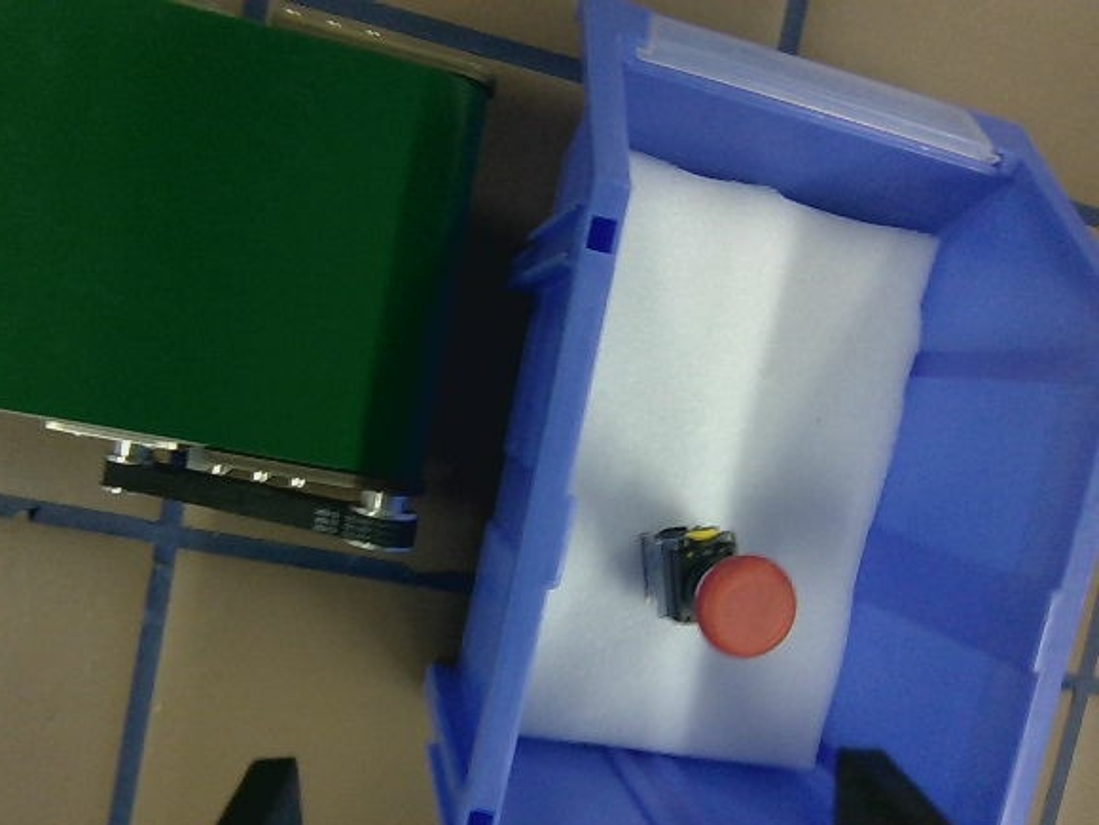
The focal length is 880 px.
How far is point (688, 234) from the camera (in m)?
0.379
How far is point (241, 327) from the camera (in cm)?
31.7
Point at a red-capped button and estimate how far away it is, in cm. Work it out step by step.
Location: (743, 596)
Opposite edges: (710, 641), (781, 569)
Span in pixels = √((781 - 710)² + (641 - 569)²) = 101 px
True span ≈ 3.7 cm
Depth = focal length × true span / span in pixels = 880 × 3.7 / 101 = 32.2 cm
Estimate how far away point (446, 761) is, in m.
0.315
